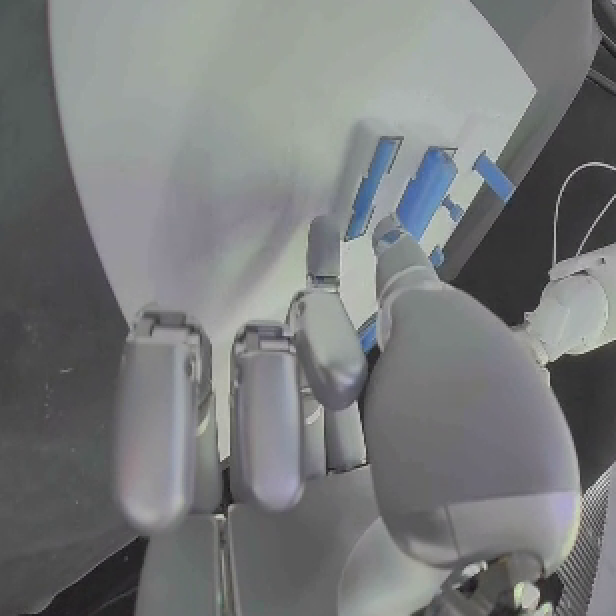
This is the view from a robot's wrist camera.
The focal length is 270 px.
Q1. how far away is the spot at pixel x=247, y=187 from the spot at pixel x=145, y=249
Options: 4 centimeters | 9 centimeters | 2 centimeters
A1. 4 centimeters

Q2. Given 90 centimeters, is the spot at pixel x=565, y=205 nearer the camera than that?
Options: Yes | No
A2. Yes

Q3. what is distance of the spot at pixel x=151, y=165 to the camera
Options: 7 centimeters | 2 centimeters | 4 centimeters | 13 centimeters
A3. 7 centimeters

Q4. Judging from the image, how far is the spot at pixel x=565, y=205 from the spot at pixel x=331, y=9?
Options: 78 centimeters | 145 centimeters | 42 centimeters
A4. 78 centimeters

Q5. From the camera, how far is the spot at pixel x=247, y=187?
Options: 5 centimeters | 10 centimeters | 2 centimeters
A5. 10 centimeters

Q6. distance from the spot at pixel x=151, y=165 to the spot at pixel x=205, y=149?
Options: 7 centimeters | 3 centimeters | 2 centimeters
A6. 2 centimeters

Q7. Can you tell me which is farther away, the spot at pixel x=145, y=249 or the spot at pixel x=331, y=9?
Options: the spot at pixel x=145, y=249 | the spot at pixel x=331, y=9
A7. the spot at pixel x=145, y=249

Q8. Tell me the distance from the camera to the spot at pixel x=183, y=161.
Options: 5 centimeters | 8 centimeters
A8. 8 centimeters

